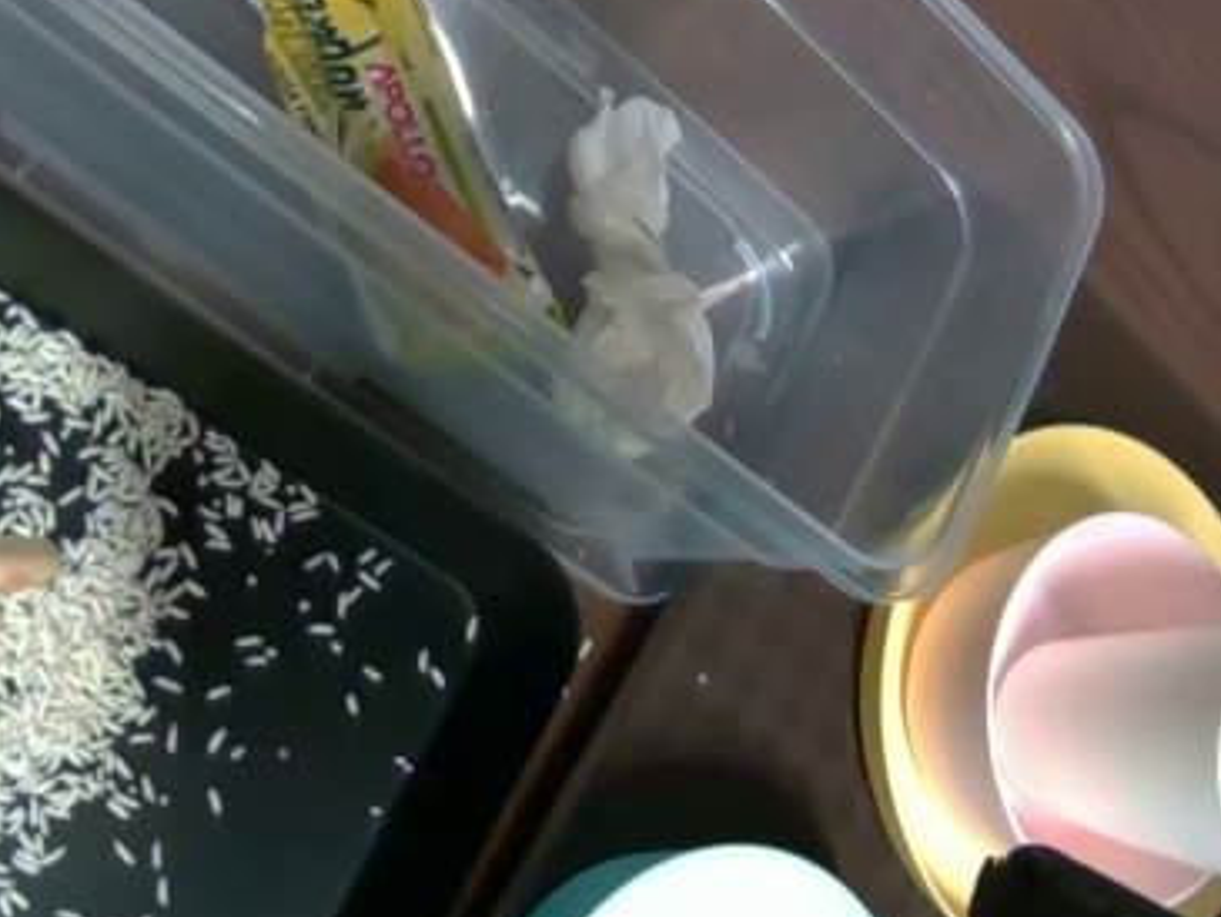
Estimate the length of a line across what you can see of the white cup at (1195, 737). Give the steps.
Real size ~ 6.4 cm
Endpoints: (1187, 632), (1205, 869)
Size in pixels = sqrt((1205 - 1187)**2 + (869 - 632)**2) = 238 px
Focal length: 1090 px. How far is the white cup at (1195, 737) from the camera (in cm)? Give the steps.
Depth = focal length * real size / size in pixels = 1090 * 6.4 / 238 = 29.3 cm
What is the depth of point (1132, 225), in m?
0.42
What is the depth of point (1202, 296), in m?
0.43
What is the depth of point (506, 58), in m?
0.31
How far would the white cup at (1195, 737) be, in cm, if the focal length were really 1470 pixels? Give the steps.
Depth = focal length * real size / size in pixels = 1470 * 6.4 / 238 = 39.5 cm
